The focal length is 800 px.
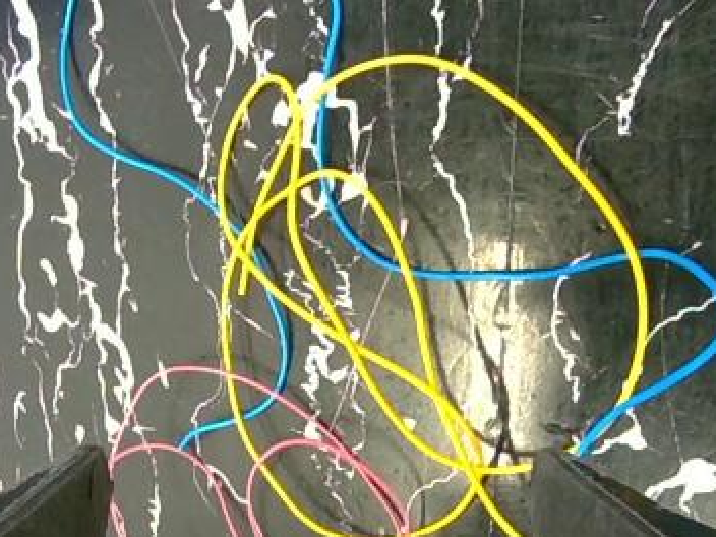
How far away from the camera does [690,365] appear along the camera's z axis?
0.169 meters

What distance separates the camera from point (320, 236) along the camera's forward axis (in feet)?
0.826

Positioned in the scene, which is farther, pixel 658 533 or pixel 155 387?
pixel 155 387

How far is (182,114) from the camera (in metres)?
0.274

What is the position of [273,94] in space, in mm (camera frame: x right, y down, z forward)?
(-26, -53, 255)

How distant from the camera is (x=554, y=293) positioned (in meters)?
0.217

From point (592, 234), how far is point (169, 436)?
174 mm

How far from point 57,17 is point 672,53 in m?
0.214

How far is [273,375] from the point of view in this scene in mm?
268

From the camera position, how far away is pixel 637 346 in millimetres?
207

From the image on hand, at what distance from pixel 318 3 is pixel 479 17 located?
51 mm

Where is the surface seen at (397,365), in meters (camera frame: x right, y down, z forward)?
(0.012, 0.029, 0.238)

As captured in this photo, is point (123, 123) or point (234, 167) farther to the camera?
point (123, 123)

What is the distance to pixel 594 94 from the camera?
207 millimetres

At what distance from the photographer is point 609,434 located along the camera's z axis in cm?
21.3

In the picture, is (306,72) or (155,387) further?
(155,387)

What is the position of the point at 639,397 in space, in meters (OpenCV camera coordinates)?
(0.063, 0.029, 0.179)

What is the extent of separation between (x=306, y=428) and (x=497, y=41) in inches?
5.22

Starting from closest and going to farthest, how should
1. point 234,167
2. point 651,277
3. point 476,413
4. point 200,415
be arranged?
point 651,277 → point 476,413 → point 234,167 → point 200,415

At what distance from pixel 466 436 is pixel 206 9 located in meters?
0.158

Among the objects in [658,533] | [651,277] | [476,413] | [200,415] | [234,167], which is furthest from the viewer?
[200,415]

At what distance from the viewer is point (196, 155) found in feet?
0.896

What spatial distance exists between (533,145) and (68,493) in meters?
0.149
